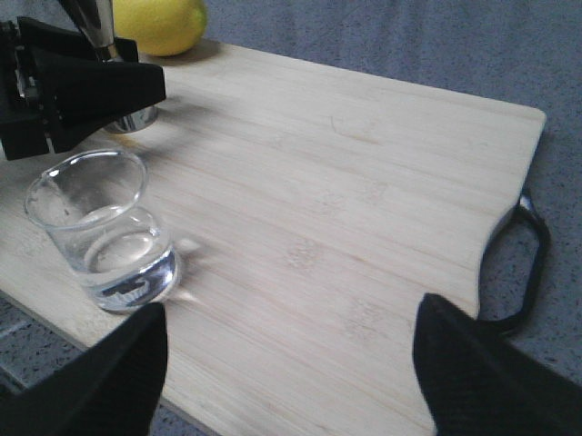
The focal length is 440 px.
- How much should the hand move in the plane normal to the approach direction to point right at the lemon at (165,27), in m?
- Move the gripper 0.101 m to the left and 0.081 m up.
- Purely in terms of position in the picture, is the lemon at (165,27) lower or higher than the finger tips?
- The lemon at (165,27) is higher in the picture.
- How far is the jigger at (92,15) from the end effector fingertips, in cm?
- About 24.7 cm from the jigger at (92,15).
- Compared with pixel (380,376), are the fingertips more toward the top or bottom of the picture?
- The fingertips are closer to the top edge than pixel (380,376).
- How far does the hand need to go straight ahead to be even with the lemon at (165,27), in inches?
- 11.5 in.
